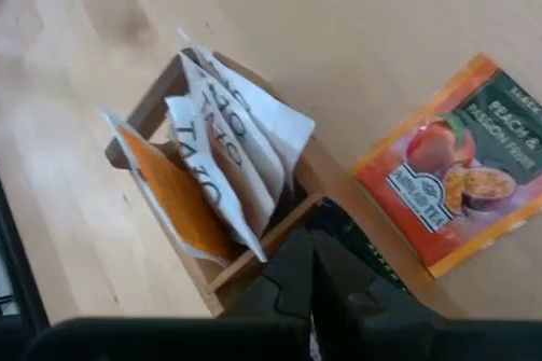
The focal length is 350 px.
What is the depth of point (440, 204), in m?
0.155
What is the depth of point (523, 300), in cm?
14.1
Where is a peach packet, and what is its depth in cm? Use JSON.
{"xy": [484, 162], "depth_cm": 14.7}
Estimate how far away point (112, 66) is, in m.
0.266
